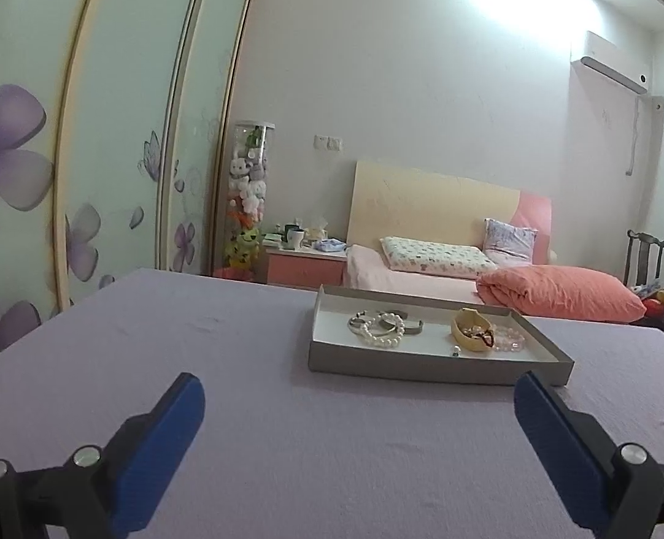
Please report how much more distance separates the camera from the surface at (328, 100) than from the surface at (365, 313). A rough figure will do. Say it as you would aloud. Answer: One hundred seventy-four centimetres.
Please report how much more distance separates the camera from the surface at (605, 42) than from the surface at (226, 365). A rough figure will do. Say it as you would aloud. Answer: One hundred sixty-four centimetres.
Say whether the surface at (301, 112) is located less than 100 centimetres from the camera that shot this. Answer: No.
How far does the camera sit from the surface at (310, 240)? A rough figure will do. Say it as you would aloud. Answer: Two hundred thirty-six centimetres.
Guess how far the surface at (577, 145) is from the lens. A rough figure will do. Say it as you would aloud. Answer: Two hundred forty-two centimetres.
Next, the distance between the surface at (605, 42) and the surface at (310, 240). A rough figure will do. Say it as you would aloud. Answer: Two hundred eighty-six centimetres.
